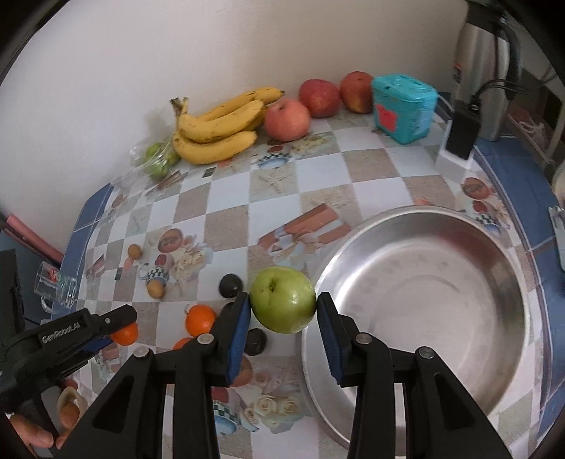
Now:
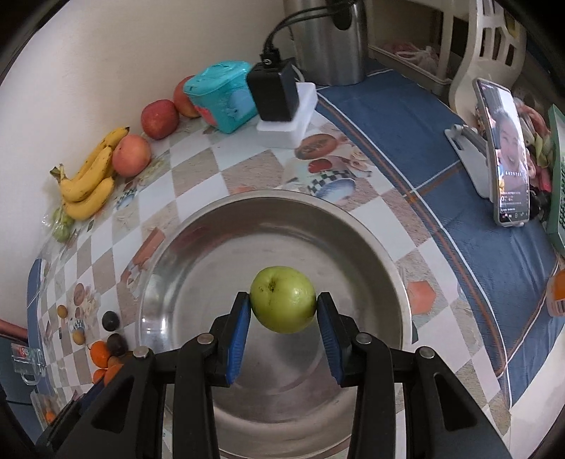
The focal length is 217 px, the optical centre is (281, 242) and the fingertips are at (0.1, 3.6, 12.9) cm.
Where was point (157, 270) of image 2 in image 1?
[346, 250]
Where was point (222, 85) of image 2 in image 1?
[419, 101]
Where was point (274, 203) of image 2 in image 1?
[466, 228]
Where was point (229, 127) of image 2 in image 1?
[405, 138]
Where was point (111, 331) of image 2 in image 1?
[227, 297]
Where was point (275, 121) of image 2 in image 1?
[454, 155]
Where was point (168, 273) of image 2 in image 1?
[351, 255]
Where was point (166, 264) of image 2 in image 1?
[355, 247]
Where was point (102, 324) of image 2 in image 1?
[219, 287]
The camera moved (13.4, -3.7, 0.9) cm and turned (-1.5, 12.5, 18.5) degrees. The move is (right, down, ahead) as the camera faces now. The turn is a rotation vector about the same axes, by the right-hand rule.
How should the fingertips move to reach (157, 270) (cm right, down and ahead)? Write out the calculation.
Same point in image 1: (346, 250)
Lens distortion: too large to triangulate
Depth by eye: about 18.2 cm
Right of the camera: about -11.8 cm
Down from the camera: about 2.6 cm
Offset = (right, down, depth) - fingertips = (-11.8, 2.6, 18.2) - (0.1, 3.6, 12.9) = (-11.9, -1.0, 5.3) cm
Between the fingers? no
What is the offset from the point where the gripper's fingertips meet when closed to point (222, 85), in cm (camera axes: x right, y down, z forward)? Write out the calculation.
Same point in image 1: (419, 101)
Lens distortion: too large to triangulate
Depth by eye: about 19.9 cm
Right of the camera: about -6.9 cm
Down from the camera: about -18.5 cm
Offset = (right, down, depth) - fingertips = (-6.9, -18.5, 19.9) - (0.1, 3.6, 12.9) = (-7.0, -22.1, 7.0) cm
Between the fingers? no
